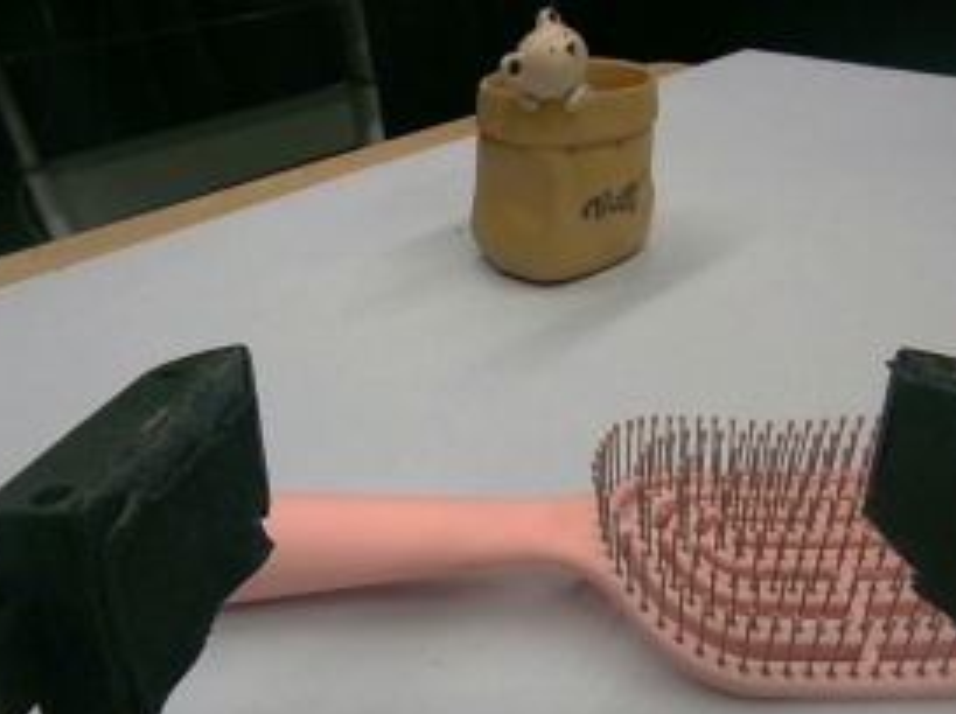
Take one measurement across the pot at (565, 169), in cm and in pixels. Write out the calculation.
Actual size: about 7.3 cm
Edge pixels: (478, 141), (649, 151)
Size in the image = sqrt((649 - 478)^2 + (151 - 141)^2) = 171 px
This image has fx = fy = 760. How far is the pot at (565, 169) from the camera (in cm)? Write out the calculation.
Distance from the camera = focal length * actual size / size in the image = 760 * 7.3 / 171 = 32.4 cm
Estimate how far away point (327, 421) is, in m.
0.263
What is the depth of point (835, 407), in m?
0.256
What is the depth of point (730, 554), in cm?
18.1
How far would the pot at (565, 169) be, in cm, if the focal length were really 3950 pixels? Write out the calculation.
Distance from the camera = focal length * actual size / size in the image = 3950 * 7.3 / 171 = 168.6 cm
